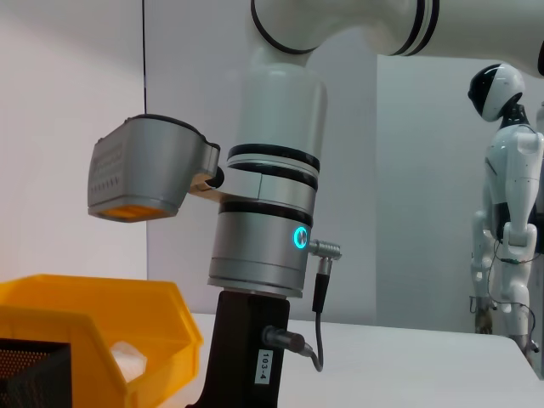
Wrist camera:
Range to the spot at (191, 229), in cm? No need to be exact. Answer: about 90 centimeters
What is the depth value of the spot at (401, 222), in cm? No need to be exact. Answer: about 270 centimeters
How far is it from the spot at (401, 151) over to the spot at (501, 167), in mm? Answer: about 845 millimeters
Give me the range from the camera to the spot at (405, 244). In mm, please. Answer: about 2705 millimeters
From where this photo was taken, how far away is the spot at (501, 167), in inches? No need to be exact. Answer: about 74 inches
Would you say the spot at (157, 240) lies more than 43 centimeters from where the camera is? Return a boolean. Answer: true
